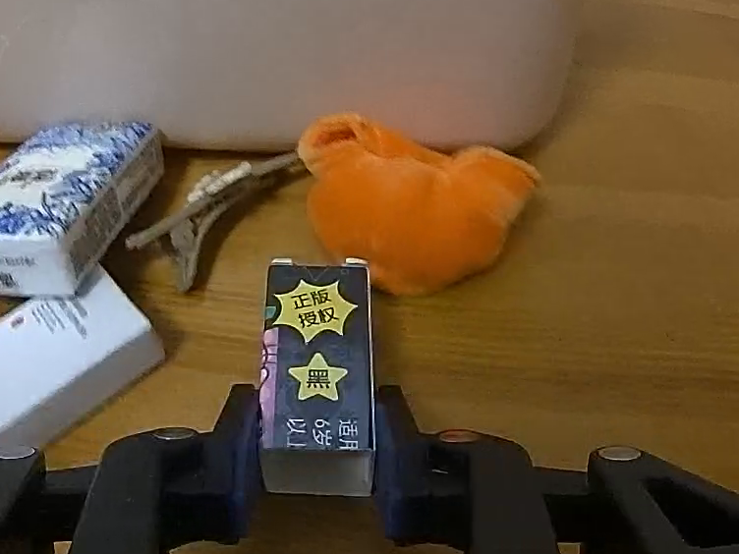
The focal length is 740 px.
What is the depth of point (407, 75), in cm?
20.3
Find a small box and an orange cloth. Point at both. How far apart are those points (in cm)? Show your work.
Small box: at (29, 232), depth ≈ 17.5 cm
Orange cloth: at (428, 218), depth ≈ 19.1 cm
Difference across the image ≈ 10.1 cm
Depth difference = 19.1 - 17.5 = 1.6 cm
Total distance = sqrt(difference across the image^2 + depth difference^2) = sqrt(10.1^2 + 1.6^2) = 10.2 cm
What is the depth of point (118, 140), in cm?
21.3
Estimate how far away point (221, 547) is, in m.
0.154
